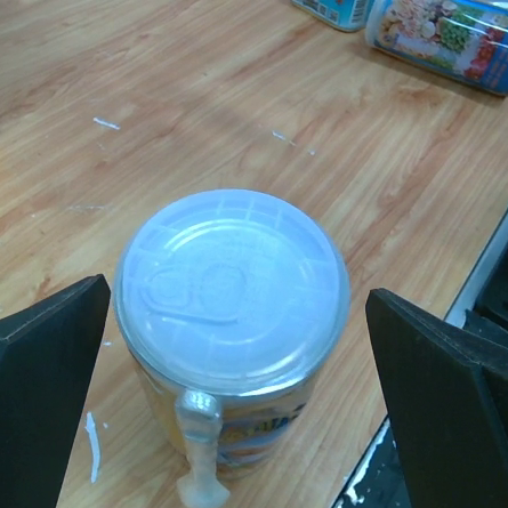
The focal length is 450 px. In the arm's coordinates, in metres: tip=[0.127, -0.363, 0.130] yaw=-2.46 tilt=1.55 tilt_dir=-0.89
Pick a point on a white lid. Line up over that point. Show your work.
White lid: at (231, 295)
Going straight down, the gripper lands at: (237, 294)
Gap right in the image ≈ -0.003 m
Gap up in the image ≈ -0.015 m
Image right, in the arm's axes = (cos(yaw), sin(yaw)) = (cos(-2.46), sin(-2.46)) = (-0.777, -0.630)
Image up, in the arm's axes = (-sin(yaw), cos(yaw)) = (0.630, -0.777)
Move = gap right × image right + gap up × image up = -0.003 × (-0.777, -0.630) + (-0.015) × (0.630, -0.777) = (-0.007, 0.014) m
New position = tip + move = (0.127, -0.363) + (-0.007, 0.014) = (0.120, -0.349) m
Length of the move = √((-0.007)² + 0.014²) = 0.016 m
Lined up before moving (within 0.02 m)? 0.016 < 0.02, so yes
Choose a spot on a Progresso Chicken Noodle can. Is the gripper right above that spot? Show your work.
Progresso Chicken Noodle can: at (482, 43)
Going straight down, the gripper lands at: (237, 294)
Gap right in the image ≈ 0.206 m
Gap up in the image ≈ 0.295 m
Image right, in the arm's axes = (cos(yaw), sin(yaw)) = (cos(-2.46), sin(-2.46)) = (-0.777, -0.630)
Image up, in the arm's axes = (-sin(yaw), cos(yaw)) = (0.630, -0.777)
Move = gap right × image right + gap up × image up = 0.206 × (-0.777, -0.630) + 0.295 × (0.630, -0.777) = (0.026, -0.359) m
New position = tip + move = (0.127, -0.363) + (0.026, -0.359) = (0.153, -0.722) m
Length of the move = √(0.026² + (-0.359)²) = 0.360 m
Lined up (within 0.02 m)? 0.360 ≥ 0.02, so no
